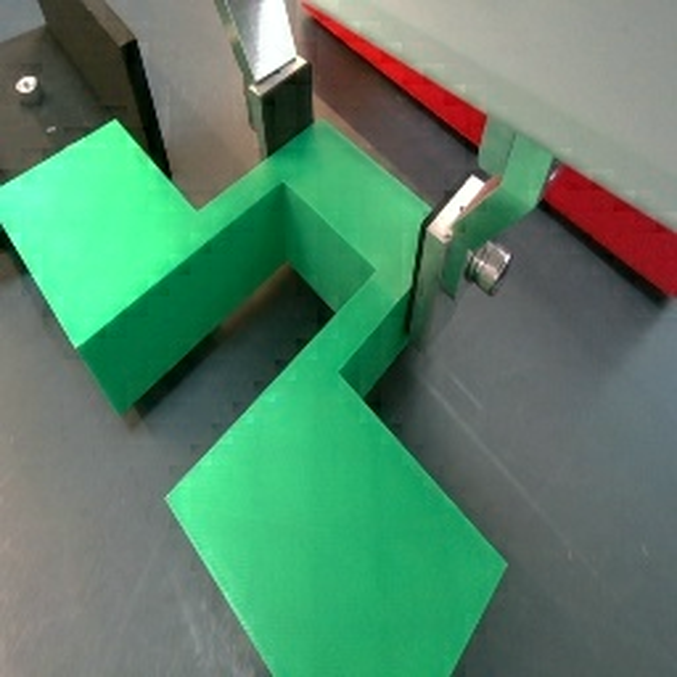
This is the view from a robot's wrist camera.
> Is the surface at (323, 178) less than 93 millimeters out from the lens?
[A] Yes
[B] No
[B] No
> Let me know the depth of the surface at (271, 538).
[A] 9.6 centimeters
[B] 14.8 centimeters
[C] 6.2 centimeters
[A] 9.6 centimeters
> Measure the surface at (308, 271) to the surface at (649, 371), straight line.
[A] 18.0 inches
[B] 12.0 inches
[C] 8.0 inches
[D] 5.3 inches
[D] 5.3 inches
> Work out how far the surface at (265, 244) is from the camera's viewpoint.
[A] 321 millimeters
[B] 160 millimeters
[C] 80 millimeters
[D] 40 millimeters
[B] 160 millimeters
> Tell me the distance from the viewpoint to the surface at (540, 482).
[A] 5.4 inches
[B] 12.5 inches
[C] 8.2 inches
[A] 5.4 inches
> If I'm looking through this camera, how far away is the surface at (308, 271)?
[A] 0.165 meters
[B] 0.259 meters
[A] 0.165 meters
